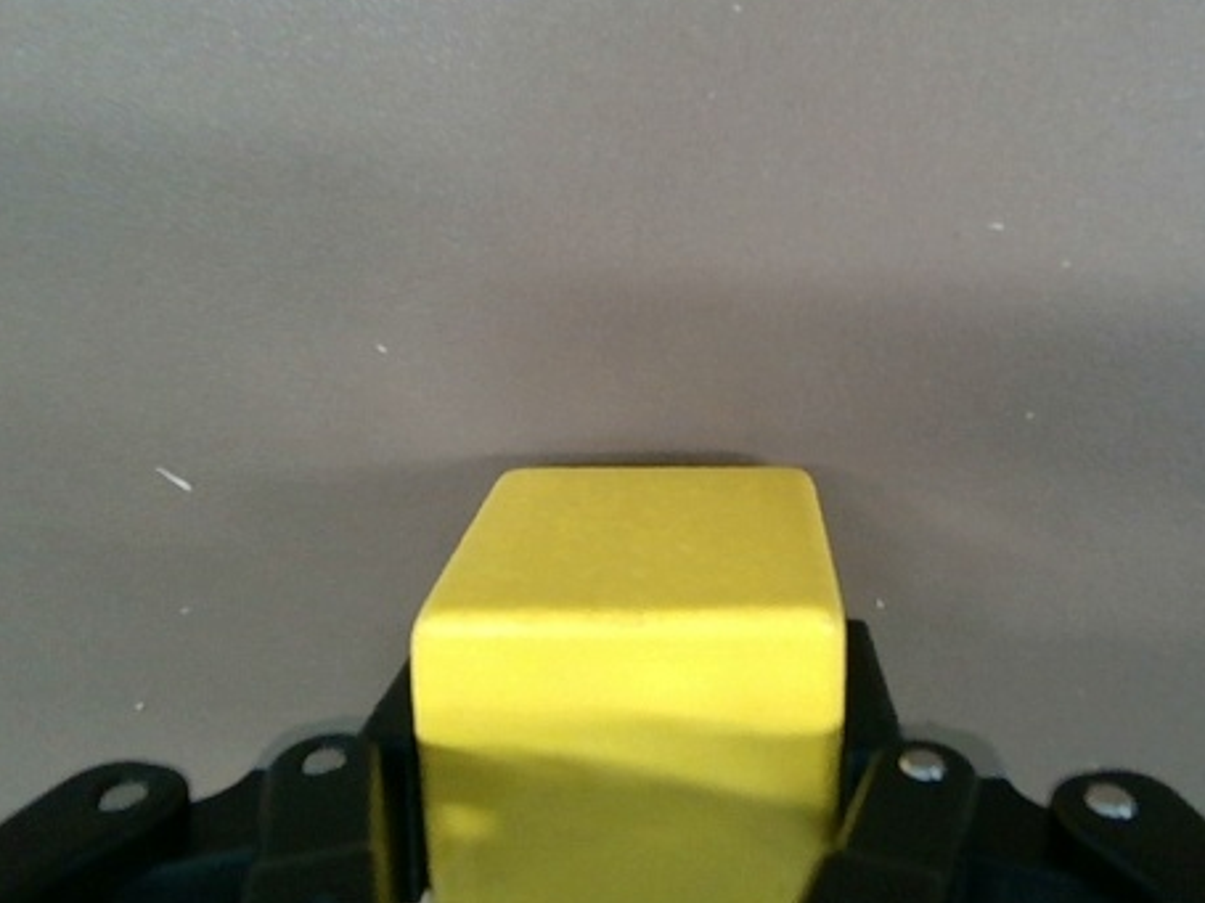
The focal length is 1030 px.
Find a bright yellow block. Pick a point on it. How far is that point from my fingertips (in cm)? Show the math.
Where the fingertips would meet: at (656, 676), depth: about 16.4 cm
Bright yellow block: at (631, 636), depth: about 11.6 cm
Ahead = object depth - fingertip depth = 11.6 - 16.4 = -4.8 cm
Right of the fingertips: about 0.0 cm
Down from the fingertips: about -2.2 cm
Distance = sqrt(ahead^2 + right^2 + down^2) = sqrt((-4.8)^2 + 0.0^2 + (-2.2)^2) = 5.3 cm
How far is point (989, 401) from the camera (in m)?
0.169
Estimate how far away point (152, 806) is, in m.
0.108
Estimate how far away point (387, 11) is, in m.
0.157
